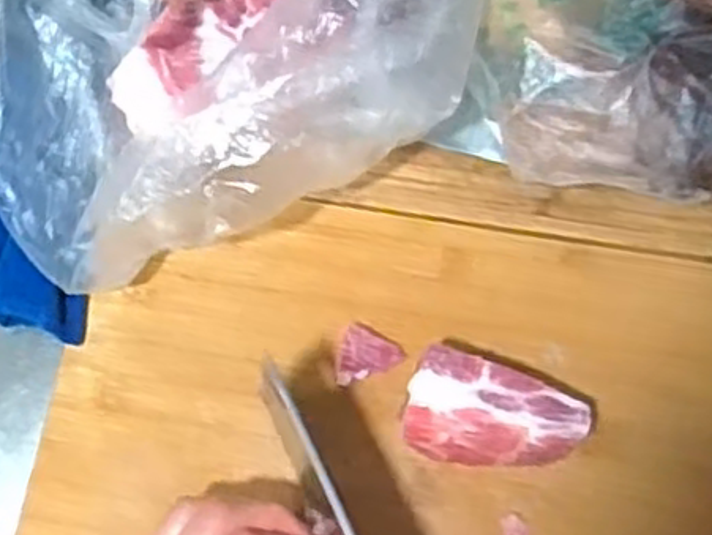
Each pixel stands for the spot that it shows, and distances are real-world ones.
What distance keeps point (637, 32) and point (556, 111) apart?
0.170 feet

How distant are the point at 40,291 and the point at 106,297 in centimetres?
3.4

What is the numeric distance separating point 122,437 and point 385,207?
0.604 ft

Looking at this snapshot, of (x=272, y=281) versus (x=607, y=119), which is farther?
(x=272, y=281)

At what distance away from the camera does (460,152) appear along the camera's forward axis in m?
0.56

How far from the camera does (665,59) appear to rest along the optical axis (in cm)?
48.6

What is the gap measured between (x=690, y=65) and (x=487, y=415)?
191mm

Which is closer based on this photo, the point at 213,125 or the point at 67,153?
the point at 213,125

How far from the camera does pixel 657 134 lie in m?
0.48

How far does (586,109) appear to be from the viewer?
0.48 meters

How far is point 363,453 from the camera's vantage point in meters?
0.50

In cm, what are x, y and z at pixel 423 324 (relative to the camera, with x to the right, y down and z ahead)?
(3.5, 3.0, 52.7)

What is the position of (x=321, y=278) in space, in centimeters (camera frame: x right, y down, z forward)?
(-1.9, 0.6, 53.2)

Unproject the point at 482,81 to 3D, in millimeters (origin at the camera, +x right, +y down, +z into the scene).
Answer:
(63, -94, 512)

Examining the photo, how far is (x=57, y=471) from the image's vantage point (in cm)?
50.1

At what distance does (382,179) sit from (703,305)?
17.8 centimetres

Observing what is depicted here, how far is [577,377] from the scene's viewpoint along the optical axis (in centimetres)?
51.8

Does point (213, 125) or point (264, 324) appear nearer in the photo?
point (213, 125)

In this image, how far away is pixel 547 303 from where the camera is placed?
53.0 centimetres

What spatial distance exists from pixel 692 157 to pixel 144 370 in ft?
0.95

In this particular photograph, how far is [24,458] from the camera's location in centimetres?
51.2
